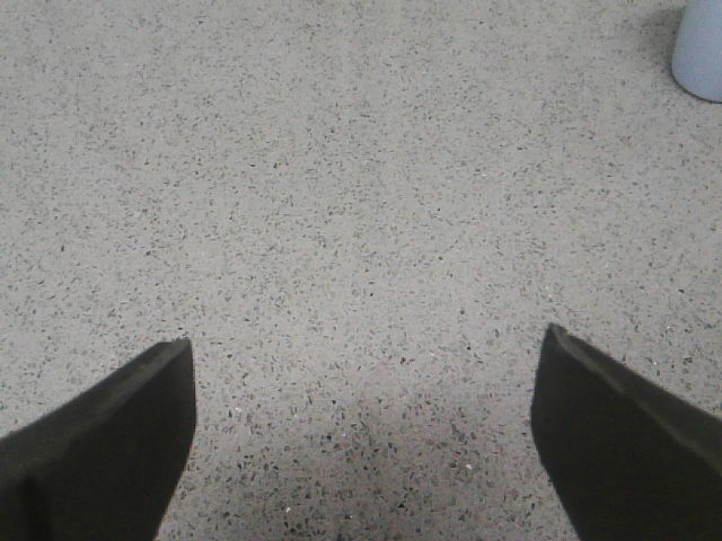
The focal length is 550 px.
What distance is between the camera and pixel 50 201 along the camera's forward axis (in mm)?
328

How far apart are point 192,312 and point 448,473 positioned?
0.149 metres

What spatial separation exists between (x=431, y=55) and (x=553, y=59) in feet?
0.272

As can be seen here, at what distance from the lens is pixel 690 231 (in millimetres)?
308

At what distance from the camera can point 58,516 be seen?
0.069 metres

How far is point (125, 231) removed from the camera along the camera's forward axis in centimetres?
31.6

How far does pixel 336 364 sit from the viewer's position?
273 millimetres

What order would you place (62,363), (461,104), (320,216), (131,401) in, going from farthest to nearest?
(461,104), (320,216), (62,363), (131,401)

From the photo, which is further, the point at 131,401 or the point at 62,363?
the point at 62,363

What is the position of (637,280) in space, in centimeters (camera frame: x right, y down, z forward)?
(14.6, 1.8, 29.4)

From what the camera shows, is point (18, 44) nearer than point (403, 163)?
No

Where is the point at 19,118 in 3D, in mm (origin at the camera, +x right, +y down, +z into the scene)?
(-223, -82, 363)

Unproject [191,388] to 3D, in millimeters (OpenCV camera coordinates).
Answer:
(-36, 30, 116)

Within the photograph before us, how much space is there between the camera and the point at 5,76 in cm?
38.4

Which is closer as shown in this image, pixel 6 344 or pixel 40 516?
pixel 40 516

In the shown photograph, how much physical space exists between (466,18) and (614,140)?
0.142 metres

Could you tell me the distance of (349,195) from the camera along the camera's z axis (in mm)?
326

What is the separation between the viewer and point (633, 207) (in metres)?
0.317

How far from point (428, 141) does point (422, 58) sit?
0.076m

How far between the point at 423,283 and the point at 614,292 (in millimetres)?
99

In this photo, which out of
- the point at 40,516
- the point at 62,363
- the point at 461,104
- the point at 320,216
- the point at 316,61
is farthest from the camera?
the point at 316,61

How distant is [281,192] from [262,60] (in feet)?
0.380

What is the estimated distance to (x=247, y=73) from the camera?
380 millimetres
